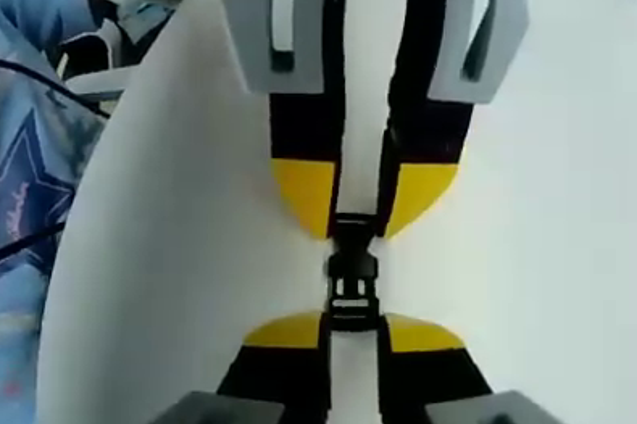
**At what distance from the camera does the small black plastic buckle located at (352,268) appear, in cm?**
That's 12.7 cm.

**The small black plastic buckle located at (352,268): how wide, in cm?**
I'd estimate 1.9 cm.

